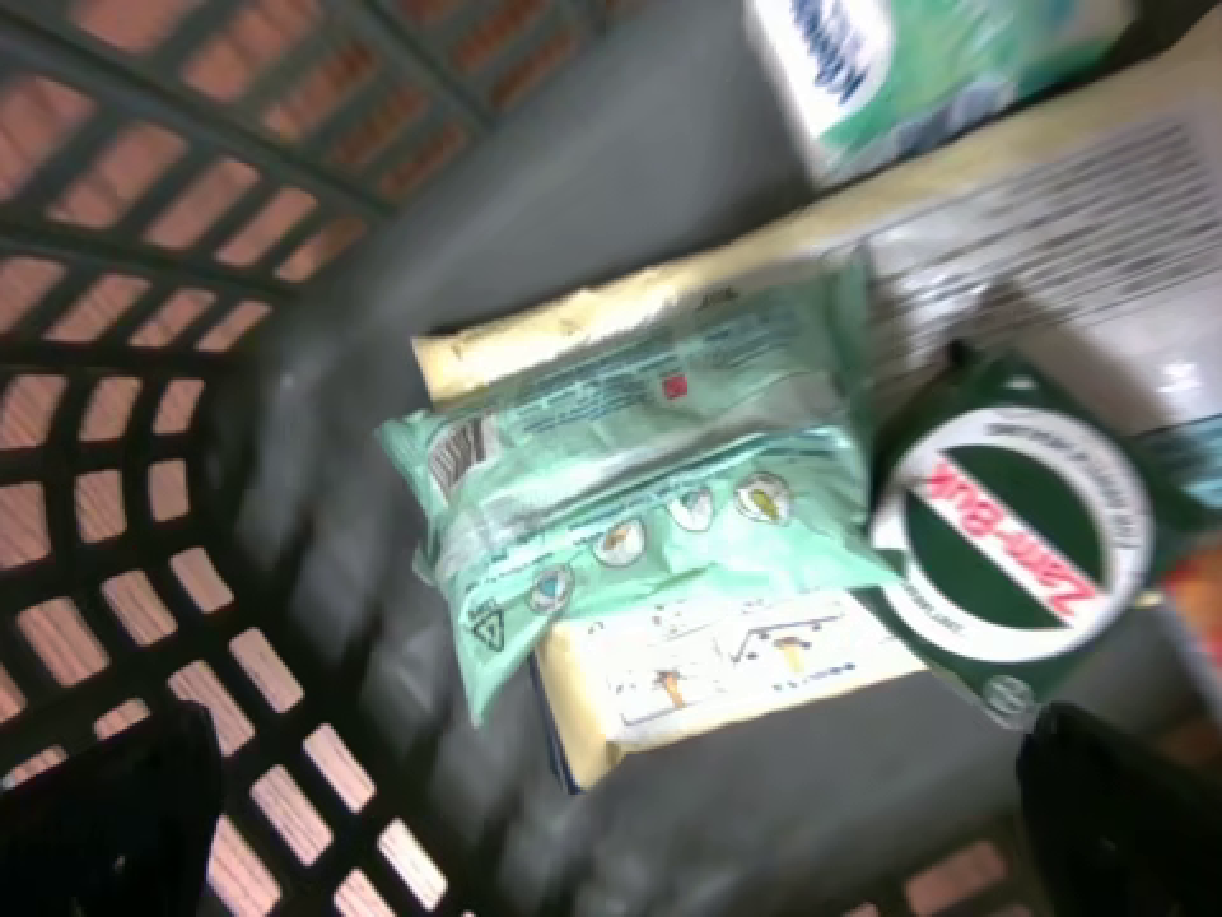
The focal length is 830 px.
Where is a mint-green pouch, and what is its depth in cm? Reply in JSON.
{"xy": [642, 480], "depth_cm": 17.6}
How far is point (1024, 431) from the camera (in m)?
0.170
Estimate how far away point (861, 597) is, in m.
0.188
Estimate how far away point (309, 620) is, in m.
0.258
